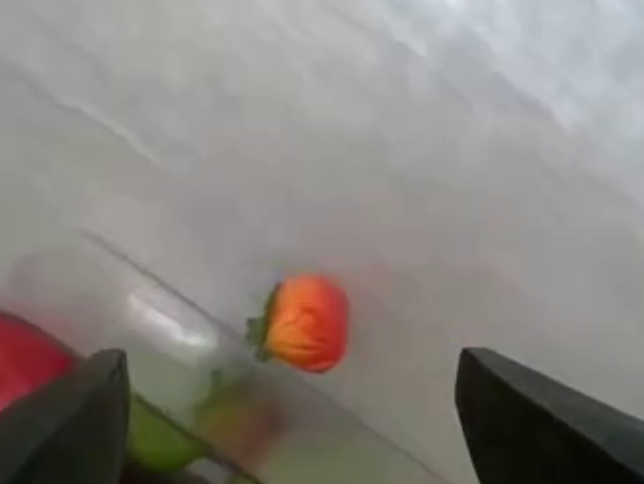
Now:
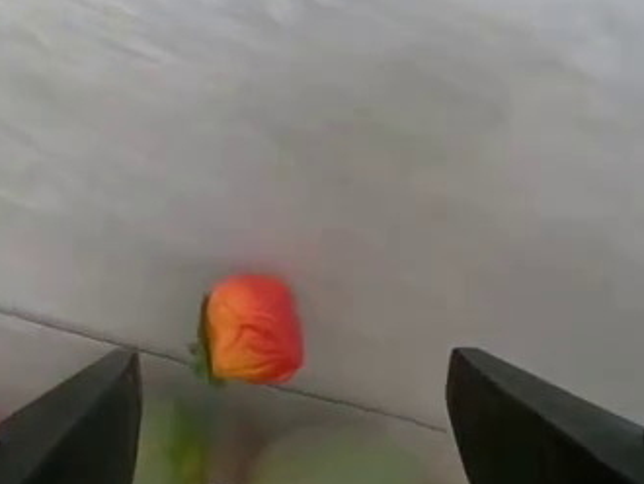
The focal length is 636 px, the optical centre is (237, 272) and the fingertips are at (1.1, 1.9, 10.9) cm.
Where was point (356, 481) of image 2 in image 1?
[348, 480]
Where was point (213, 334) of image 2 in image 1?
[277, 310]
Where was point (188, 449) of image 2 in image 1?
[211, 412]
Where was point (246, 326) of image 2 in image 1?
[307, 311]
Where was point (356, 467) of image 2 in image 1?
[351, 470]
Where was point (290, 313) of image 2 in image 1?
[343, 315]
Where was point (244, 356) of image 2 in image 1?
[297, 336]
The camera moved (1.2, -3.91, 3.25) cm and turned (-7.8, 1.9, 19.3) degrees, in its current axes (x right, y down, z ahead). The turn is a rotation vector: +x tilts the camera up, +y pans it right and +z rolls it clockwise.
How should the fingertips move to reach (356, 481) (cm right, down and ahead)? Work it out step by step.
In image 1: (348, 480)
Lens distortion: small
With the camera's turn undone = (348, 480) rotated by (7.8, -1.9, -19.3) degrees = (370, 346)
Parallax in y = 346 - 481 = -135 px
Pixels from centre = 346 - 272 = 74 px
Depth = (focal length × move down - pixels from centre × move ahead) / parallax = (636 × (-3.91) - 74 × 3.25) / (-135) = (-2486.76 - 240.5) / (-135) = -2727.26 / (-135) = 20.2 cm
Right of the camera = (x - centre x) × depth / focal length = (356 - 237) × 20.2 / 636 = 3.8 cm
Down from the camera = (y - centre y) × depth / focal length = (481 - 272) × 20.2 / 636 = 6.6 cm
From the fingertips = (right, down, depth) - fingertips = (3.8, 6.6, 20.2) - (1.1, 1.9, 10.9) = (2.7, 4.7, 9.3) cm
Between the fingers? no
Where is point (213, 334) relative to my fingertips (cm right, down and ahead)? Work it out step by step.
In image 1: (277, 310)
Lens distortion: small
With the camera's turn undone = (277, 310) rotated by (7.8, -1.9, -19.3) degrees = (252, 213)
Parallax in y = 213 - 334 = -121 px
Pixels from centre = 213 - 272 = -59 px
Depth = (focal length × move down - pixels from centre × move ahead) / parallax = (636 × (-3.91) - (-59) × 3.25) / (-121) = (-2486.76 - (-191.75)) / (-121) = -2295.01 / (-121) = 19.0 cm
Right of the camera = (x - centre x) × depth / focal length = (213 - 237) × 19.0 / 636 = -0.7 cm
Down from the camera = (y - centre y) × depth / focal length = (334 - 272) × 19.0 / 636 = 1.9 cm
From the fingertips = (right, down, depth) - fingertips = (-0.7, 1.9, 19.0) - (1.1, 1.9, 10.9) = (-1.8, 0.0, 8.1) cm
Between the fingers? no
